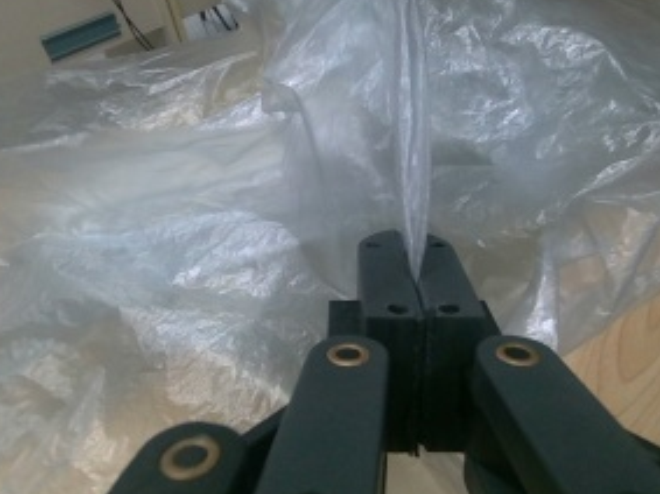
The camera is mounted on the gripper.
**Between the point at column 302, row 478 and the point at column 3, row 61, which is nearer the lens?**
The point at column 302, row 478.

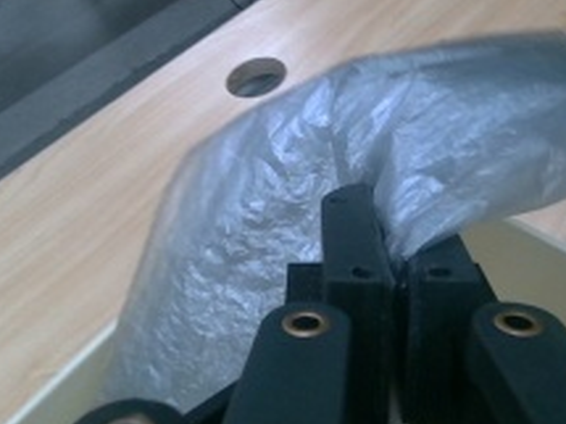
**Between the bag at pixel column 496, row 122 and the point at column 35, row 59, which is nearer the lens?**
The bag at pixel column 496, row 122.

